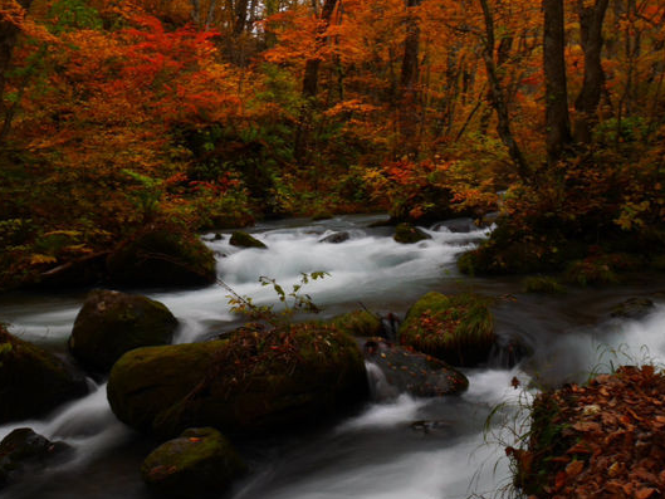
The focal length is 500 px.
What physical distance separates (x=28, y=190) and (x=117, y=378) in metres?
5.12

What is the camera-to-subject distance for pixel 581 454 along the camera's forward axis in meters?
2.76

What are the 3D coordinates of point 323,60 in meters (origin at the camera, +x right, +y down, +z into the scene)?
(-0.33, -6.70, 17.85)

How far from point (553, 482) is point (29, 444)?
14.7ft

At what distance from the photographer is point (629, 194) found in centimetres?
954

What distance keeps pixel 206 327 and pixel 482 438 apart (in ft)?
13.2

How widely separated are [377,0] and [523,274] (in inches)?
471

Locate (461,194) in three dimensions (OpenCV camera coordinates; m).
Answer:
(2.56, -1.10, 10.13)

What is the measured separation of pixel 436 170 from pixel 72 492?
10.1m

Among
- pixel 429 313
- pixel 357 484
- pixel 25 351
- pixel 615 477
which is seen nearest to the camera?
pixel 615 477

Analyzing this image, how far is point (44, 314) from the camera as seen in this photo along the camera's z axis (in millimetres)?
7424

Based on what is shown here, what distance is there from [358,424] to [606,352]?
3431mm

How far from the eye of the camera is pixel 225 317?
762 cm

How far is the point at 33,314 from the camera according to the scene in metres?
7.40

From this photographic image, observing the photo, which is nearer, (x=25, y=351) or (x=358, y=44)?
(x=25, y=351)

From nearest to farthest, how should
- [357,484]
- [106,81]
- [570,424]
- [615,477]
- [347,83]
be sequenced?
[615,477] < [570,424] < [357,484] < [106,81] < [347,83]

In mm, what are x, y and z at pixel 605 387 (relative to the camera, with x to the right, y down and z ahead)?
(1798, 914, 3411)

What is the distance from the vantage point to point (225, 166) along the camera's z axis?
50.9 ft

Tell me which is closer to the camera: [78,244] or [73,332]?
[73,332]

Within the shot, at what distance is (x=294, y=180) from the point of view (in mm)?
16876

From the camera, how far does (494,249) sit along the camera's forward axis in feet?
32.5

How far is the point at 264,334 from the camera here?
5.21m

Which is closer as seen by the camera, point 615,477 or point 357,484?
point 615,477
